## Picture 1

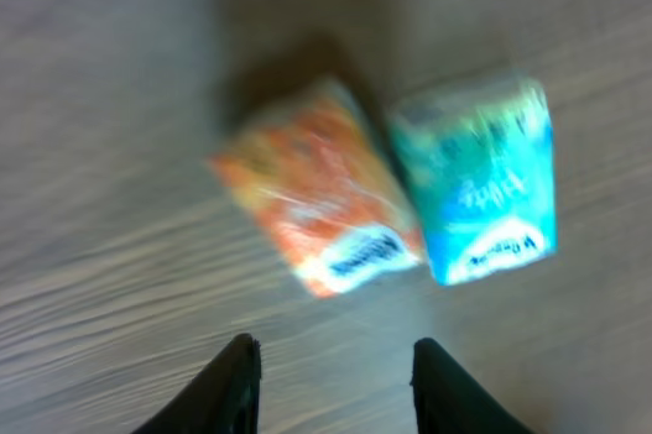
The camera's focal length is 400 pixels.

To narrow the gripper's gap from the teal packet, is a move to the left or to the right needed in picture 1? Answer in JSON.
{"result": "right"}
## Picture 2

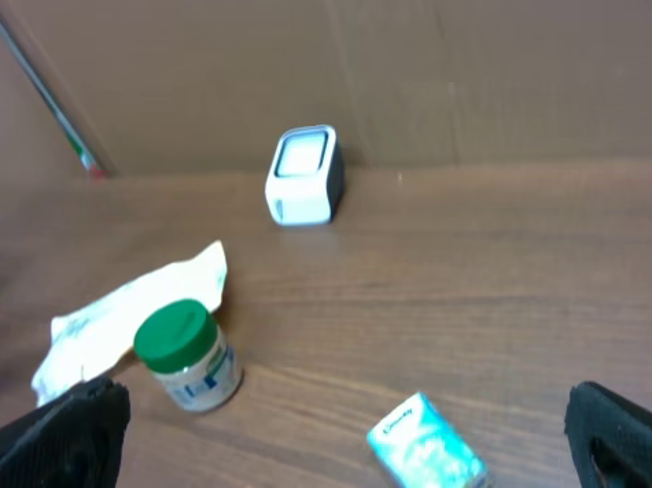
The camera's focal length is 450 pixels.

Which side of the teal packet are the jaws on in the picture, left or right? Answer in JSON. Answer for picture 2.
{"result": "left"}
